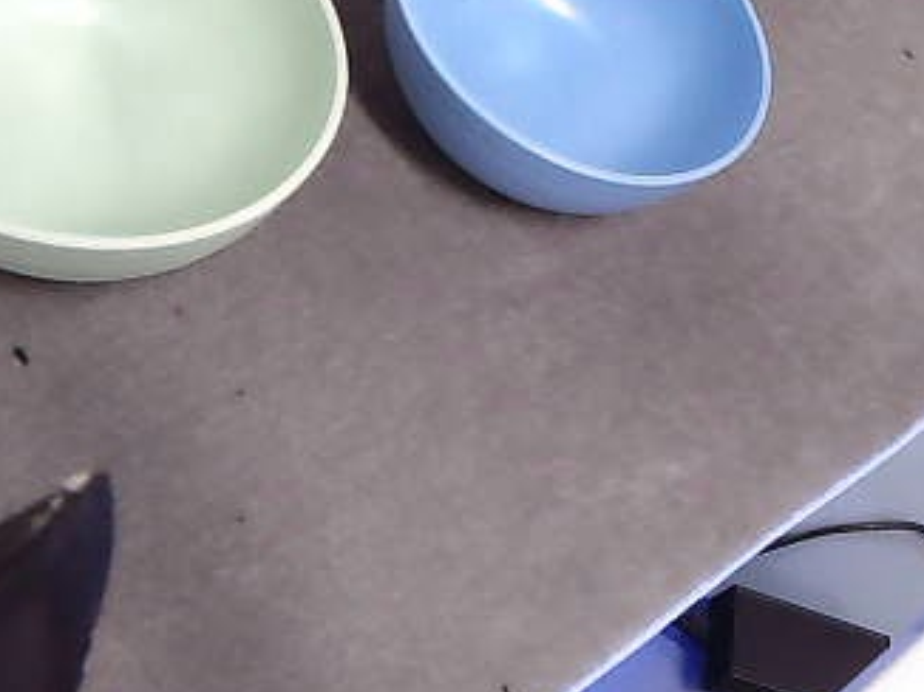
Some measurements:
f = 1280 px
With respect to the gripper tips, the lateral displacement of the blue bowl at column 576, row 46 is 1.0 centimeters to the right.
The remaining forward travel before the fingers are even with the blue bowl at column 576, row 46 is 36.5 centimeters.
